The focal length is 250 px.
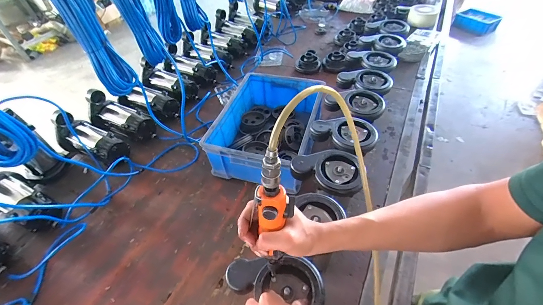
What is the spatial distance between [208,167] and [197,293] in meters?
0.38

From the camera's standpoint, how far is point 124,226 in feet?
2.38

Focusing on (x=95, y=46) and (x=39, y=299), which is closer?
(x=95, y=46)

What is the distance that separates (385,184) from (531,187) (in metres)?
0.50

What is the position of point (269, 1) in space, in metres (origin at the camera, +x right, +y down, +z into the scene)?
(-0.013, -1.000, 1.693)

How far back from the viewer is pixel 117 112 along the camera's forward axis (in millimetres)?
978

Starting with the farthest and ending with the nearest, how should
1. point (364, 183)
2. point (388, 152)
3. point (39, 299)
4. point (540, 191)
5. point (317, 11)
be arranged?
1. point (317, 11)
2. point (388, 152)
3. point (39, 299)
4. point (364, 183)
5. point (540, 191)

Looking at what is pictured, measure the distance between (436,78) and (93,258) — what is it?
4.701 ft

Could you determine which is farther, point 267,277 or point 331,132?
point 331,132

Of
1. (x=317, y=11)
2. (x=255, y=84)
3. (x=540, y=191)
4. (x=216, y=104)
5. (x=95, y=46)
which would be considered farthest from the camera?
(x=317, y=11)

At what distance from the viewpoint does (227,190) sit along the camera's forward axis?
801 mm

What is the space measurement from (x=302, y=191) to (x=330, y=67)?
0.69 meters

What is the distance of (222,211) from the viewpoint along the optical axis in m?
0.73

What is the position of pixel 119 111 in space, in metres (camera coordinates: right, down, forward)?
(-0.583, -0.159, 0.977)

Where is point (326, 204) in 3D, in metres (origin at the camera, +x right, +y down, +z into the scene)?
(0.114, 0.107, 0.524)

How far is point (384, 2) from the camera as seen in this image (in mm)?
1632

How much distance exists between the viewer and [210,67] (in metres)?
1.12

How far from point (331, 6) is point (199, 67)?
109.1 cm

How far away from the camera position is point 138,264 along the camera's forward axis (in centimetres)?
63.6

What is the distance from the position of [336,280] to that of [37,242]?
0.82 m

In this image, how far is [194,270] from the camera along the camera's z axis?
0.62 metres

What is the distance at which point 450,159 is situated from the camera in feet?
6.18

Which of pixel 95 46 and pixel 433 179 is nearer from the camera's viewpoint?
pixel 95 46
